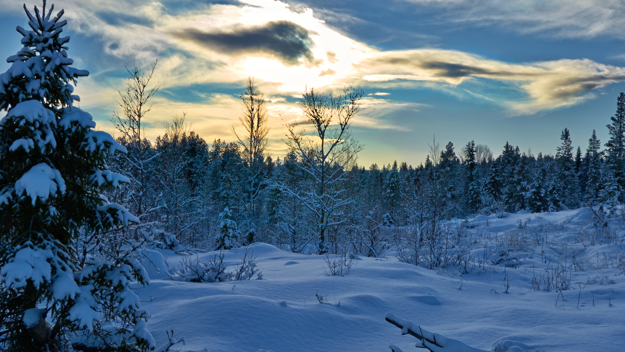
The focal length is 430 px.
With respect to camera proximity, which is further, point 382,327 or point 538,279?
point 538,279

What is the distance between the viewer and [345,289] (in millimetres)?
7051

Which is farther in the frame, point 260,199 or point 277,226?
point 260,199

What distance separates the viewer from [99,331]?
13.8ft

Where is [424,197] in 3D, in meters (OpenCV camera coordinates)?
(3.51, 0.68, 13.38)

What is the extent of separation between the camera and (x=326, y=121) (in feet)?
66.9

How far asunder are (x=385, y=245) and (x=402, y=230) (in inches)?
133

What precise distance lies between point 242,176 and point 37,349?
4523 cm

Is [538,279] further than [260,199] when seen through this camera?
No

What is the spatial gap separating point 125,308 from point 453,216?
38.0 meters

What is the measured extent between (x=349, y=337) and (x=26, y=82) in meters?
4.30

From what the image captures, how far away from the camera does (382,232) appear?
20.2m

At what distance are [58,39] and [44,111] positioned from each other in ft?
2.67

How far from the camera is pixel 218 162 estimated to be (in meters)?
61.8

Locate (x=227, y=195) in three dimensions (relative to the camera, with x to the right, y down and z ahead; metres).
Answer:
(-9.41, 2.14, 48.59)

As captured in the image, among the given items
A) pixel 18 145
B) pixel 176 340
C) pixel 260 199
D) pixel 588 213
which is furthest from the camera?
pixel 260 199

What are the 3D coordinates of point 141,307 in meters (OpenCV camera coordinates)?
(-2.47, 1.91, 6.41)

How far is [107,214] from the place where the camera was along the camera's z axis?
13.3 ft

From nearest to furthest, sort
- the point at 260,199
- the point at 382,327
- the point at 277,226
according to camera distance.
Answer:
the point at 382,327, the point at 277,226, the point at 260,199

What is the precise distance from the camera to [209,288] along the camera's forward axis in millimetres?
6892

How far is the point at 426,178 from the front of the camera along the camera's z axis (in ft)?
54.7

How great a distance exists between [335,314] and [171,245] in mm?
8435

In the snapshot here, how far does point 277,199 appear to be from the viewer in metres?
29.8
